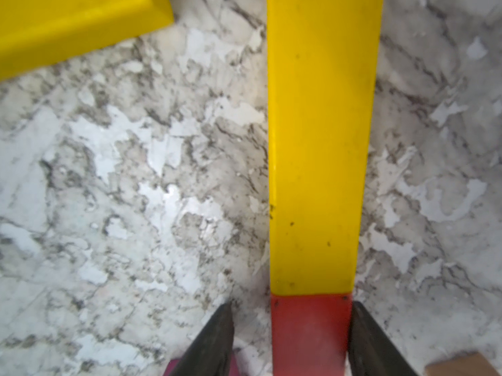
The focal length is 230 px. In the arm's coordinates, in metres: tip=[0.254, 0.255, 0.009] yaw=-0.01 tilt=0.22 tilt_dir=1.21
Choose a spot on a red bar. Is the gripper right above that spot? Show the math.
Red bar: at (309, 341)
Spot straight below the gripper: (285, 317)
Error right in the picture ≈ 0.008 m
Error up in the picture ≈ 0.000 m
Picture right, in the arm's axes = (cos(yaw), sin(yaw)) = (cos(-0.01), sin(-0.01)) = (1.000, -0.010)
Picture up, in the arm's axes = (-sin(yaw), cos(yaw)) = (0.010, 1.000)
Move = error right · picture right + error up · picture up = 0.008 · (1.000, -0.010) + 0.000 · (0.010, 1.000) = (0.008, 0.000) m
New position = tip + move = (0.254, 0.255) + (0.008, 0.000) = (0.262, 0.255) m
Length of the move = √(0.008² + 0.000²) = 0.008 m
Lined up (within 0.02 m)? 0.008 < 0.02, so yes
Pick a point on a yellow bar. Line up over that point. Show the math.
Yellow bar: at (319, 144)
Spot straight below the gripper: (285, 317)
Error right in the picture ≈ 0.007 m
Error up in the picture ≈ 0.068 m
Picture right, in the arm's axes = (cos(yaw), sin(yaw)) = (cos(-0.01), sin(-0.01)) = (1.000, -0.010)
Picture up, in the arm's axes = (-sin(yaw), cos(yaw)) = (0.010, 1.000)
Move = error right · picture right + error up · picture up = 0.007 · (1.000, -0.010) + 0.068 · (0.010, 1.000) = (0.008, 0.068) m
New position = tip + move = (0.254, 0.255) + (0.008, 0.068) = (0.262, 0.323) m
Length of the move = √(0.008² + 0.068²) = 0.068 m
Already lined up (within 0.02 m)? 0.068 ≥ 0.02, so no
